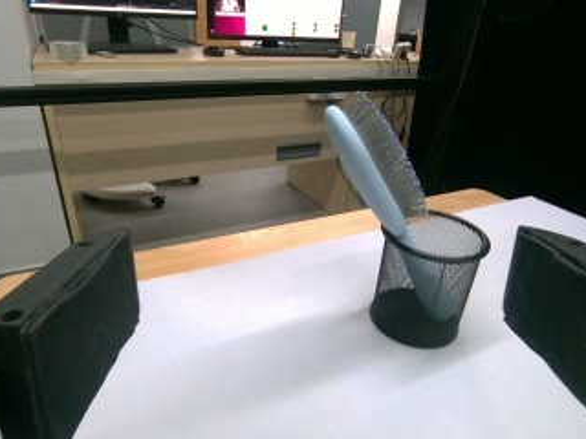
(1) In the real world, how wide is the cup at (425, 269)? (in centimeters) Leave out the unit.
Solution: 7.7
(2) Depth reading at the brush? (in centimeters) Leave out the unit.
Solution: 28.3
(3) How long is the cup at (425, 269) physically? (in centimeters) Leave out the unit.
Solution: 12.5
(4) If I'm looking through this camera, how far away is the monitor at (271, 22)? (in centimeters) Leave out the unit.
Solution: 169.9
(5) Depth of the cup at (425, 269) from the viewer? (in centimeters) Leave out the unit.
Solution: 31.8
